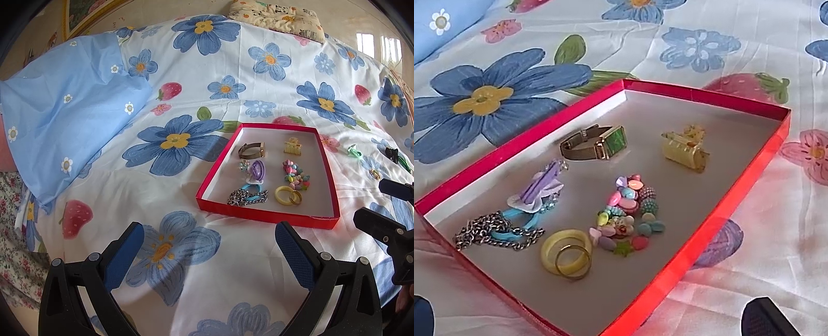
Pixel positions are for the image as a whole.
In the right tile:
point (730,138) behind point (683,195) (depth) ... 5.8 cm.
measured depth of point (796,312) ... 18.3 cm.
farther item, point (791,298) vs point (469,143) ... Point (469,143).
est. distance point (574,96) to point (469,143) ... 13.9 cm.
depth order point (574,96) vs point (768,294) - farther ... Point (574,96).
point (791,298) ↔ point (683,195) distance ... 11.9 cm.
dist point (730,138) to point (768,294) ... 17.7 cm.
